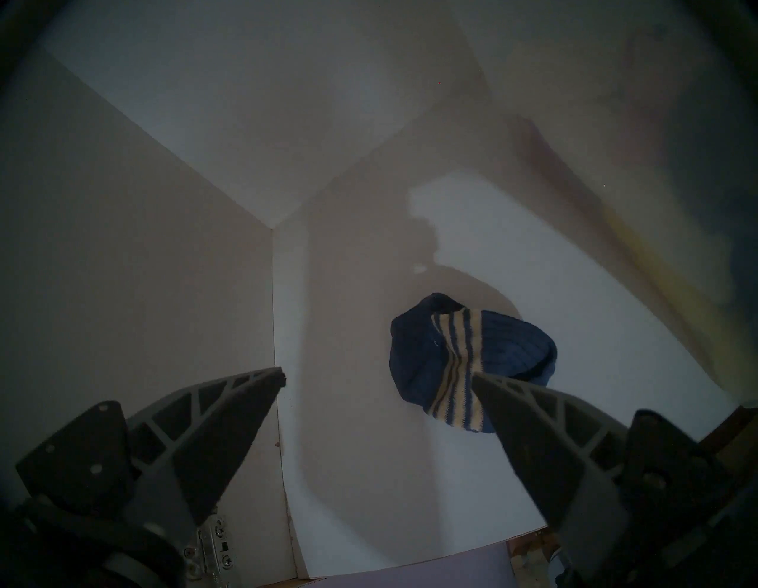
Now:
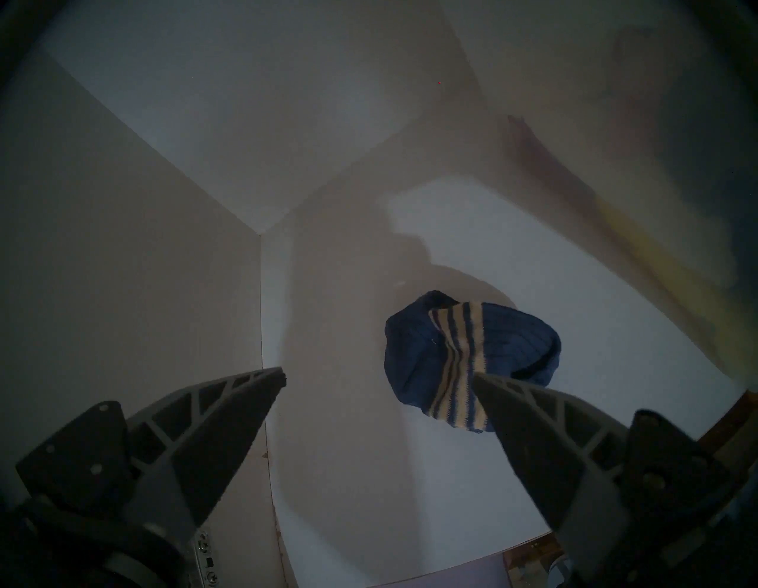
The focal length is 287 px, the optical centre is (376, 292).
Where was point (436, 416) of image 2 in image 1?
[436, 416]
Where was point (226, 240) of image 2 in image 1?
[240, 236]
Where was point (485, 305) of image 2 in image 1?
[484, 313]
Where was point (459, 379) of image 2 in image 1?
[457, 383]
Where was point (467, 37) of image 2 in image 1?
[474, 36]
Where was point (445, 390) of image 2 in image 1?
[444, 391]
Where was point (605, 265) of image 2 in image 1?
[609, 272]
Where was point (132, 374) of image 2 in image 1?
[152, 371]
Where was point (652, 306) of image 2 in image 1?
[654, 314]
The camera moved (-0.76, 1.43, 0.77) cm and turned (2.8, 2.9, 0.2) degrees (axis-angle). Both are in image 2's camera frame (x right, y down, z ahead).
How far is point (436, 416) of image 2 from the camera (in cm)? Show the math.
Match in image 1: (436, 416)
Lens distortion: small
With the camera's turn undone = (436, 416) rotated by (-2.8, -2.9, -0.2) degrees = (423, 432)
Disparity in y = 432 − 416 = 16 px
Pixels from centre = 432 − 292 = 140 px
Depth = (focal length × move down − pixels from centre × move ahead) ÷ disparity = (287 × 1.43 − 140 × 0.77) ÷ 16 = (410.41 − 107.8) ÷ 16 = 302.61 ÷ 16 = 18.9 cm
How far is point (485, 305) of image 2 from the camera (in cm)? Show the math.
Match in image 1: (484, 313)
Lens distortion: small
With the camera's turn undone = (484, 313) rotated by (-2.8, -2.9, -0.2) degrees = (468, 326)
Disparity in y = 326 − 305 = 21 px
Pixels from centre = 326 − 292 = 34 px
Depth = (focal length × move down − pixels from centre × move ahead) ÷ disparity = (287 × 1.43 − 34 × 0.77) ÷ 21 = (410.41 − 26.18) ÷ 21 = 384.23 ÷ 21 = 18.3 cm
